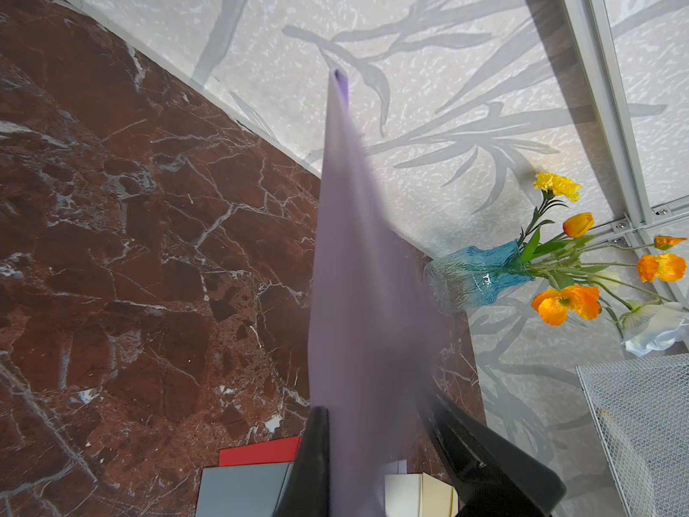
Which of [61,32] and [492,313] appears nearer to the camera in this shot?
[61,32]

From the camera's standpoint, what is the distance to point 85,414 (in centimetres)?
21.5

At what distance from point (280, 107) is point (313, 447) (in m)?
0.48

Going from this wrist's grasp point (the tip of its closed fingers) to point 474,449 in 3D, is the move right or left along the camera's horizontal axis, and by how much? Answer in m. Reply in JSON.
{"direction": "right", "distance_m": 0.070}

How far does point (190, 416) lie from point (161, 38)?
0.44 metres

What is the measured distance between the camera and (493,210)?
2.210 feet

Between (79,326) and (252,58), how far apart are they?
0.37 m

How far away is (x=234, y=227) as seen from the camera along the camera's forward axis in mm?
364

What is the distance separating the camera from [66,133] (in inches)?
10.37

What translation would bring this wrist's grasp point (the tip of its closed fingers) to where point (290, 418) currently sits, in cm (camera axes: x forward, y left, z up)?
(24.0, 5.9, -12.5)

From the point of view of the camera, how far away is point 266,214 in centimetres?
41.0

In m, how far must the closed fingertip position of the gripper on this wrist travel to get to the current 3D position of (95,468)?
0.24

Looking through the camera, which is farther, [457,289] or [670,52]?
[457,289]

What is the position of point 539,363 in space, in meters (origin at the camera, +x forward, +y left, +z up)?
(0.720, -0.467, -0.237)

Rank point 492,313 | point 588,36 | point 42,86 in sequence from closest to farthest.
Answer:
point 42,86 → point 588,36 → point 492,313

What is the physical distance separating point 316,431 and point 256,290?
0.29 meters

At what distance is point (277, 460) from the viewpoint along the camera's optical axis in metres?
0.31

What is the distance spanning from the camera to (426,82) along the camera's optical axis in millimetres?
435

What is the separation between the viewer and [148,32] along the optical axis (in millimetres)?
366

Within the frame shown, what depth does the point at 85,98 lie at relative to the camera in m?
0.28

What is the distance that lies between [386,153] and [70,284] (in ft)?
1.57

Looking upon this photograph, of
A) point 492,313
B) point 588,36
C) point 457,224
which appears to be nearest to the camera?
point 588,36

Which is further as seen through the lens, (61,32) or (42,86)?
(61,32)

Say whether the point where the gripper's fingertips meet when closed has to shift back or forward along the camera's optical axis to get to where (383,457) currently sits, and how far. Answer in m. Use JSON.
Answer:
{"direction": "back", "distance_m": 0.025}

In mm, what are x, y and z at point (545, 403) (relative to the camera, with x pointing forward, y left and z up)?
(686, -458, -311)

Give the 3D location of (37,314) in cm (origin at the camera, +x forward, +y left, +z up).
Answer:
(21.2, 23.8, -4.0)

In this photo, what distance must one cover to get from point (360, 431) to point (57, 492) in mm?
260
